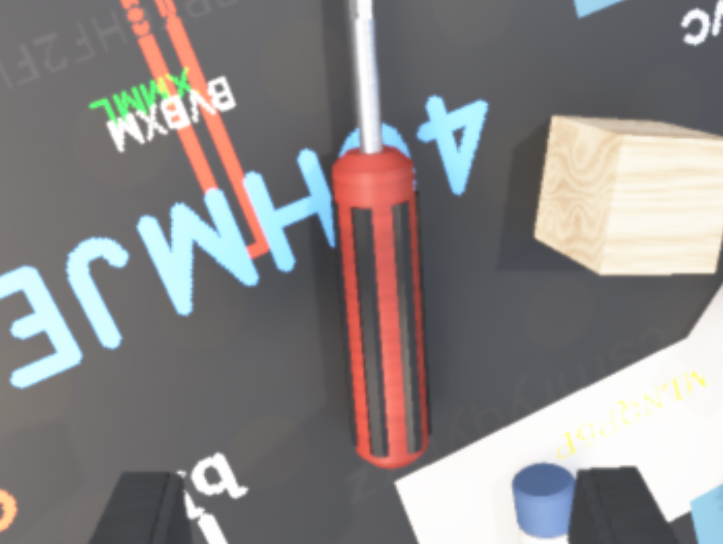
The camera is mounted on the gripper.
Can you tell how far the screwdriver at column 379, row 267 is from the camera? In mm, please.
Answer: 179 mm.
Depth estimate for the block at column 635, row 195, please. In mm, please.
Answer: 177 mm.
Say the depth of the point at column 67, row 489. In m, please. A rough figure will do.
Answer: 0.19 m.
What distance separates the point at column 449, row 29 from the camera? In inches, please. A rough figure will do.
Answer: 7 in.
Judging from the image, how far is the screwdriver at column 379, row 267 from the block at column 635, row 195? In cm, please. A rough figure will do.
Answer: 6 cm.
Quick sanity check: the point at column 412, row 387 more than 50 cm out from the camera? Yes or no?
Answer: No.
